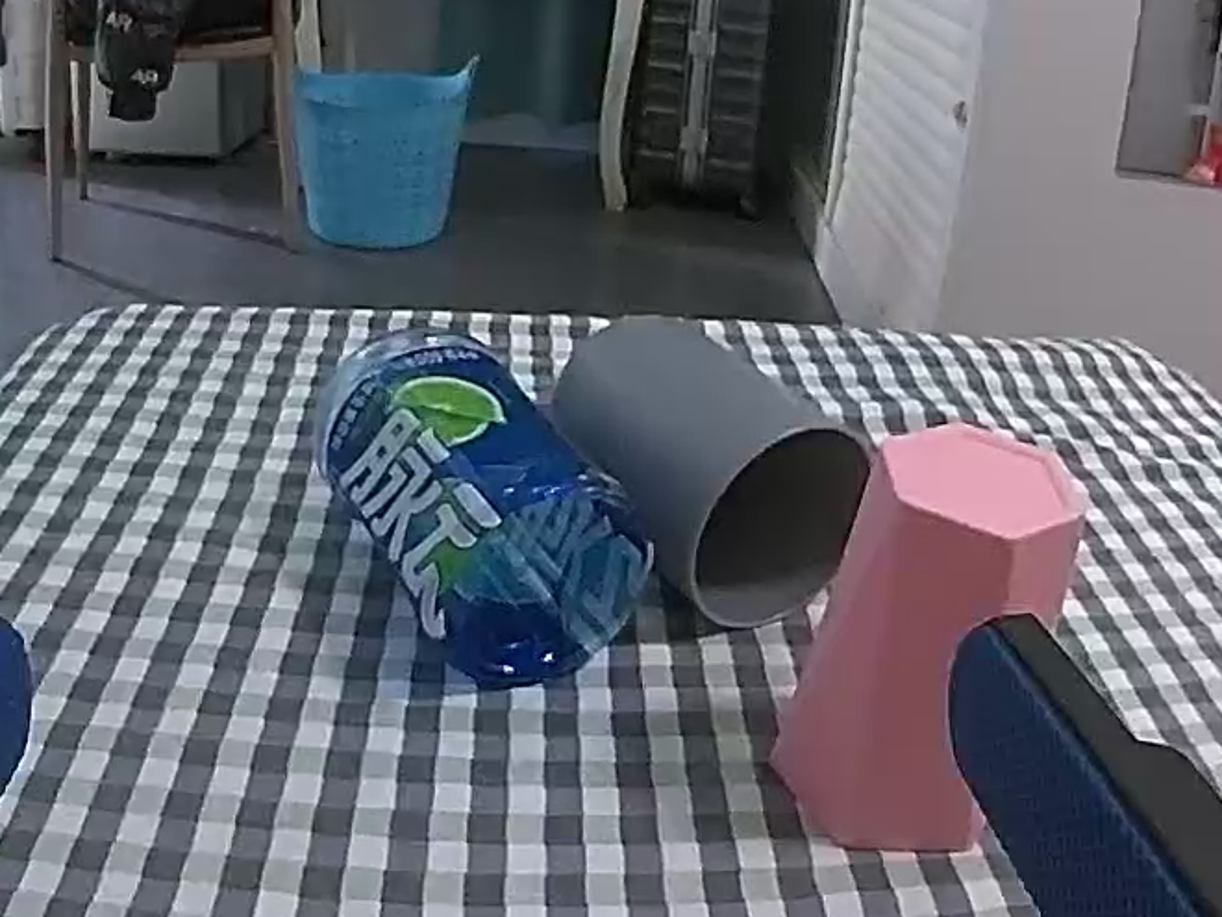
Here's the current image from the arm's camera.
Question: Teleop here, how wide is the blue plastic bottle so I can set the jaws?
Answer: 2.3 inches

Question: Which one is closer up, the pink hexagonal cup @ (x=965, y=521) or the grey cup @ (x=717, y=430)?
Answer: the pink hexagonal cup

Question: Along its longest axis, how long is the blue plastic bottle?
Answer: 4.6 inches

